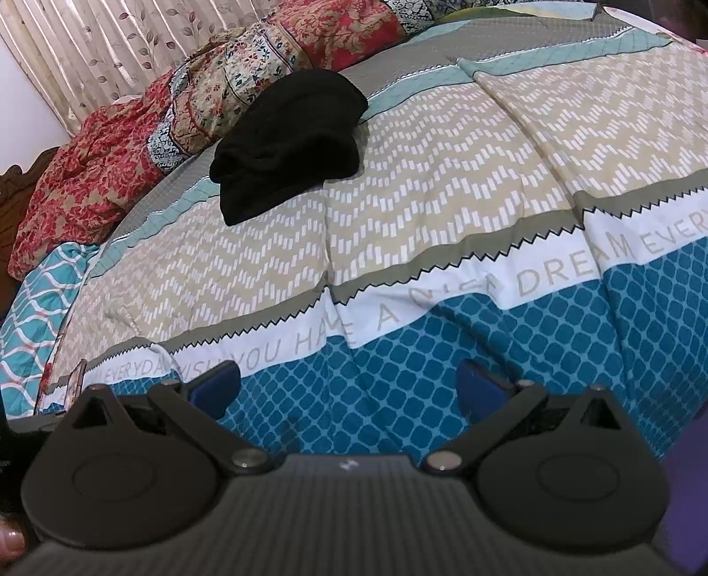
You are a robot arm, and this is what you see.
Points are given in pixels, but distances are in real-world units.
The straight-line distance between the spot at pixel x=366, y=213 and the spot at pixel x=386, y=50 is 0.503 meters.
The distance between the lens and the spot at pixel x=386, y=50 is 0.544 meters.
The nearer to the camera, of the spot at pixel x=410, y=415 and the spot at pixel x=270, y=150, is the spot at pixel x=410, y=415.
The estimated depth of the spot at pixel x=254, y=121 from the camera is 0.313 meters.
The actual distance between the spot at pixel x=270, y=150 and the spot at pixel x=410, y=415 is close to 0.262 meters.
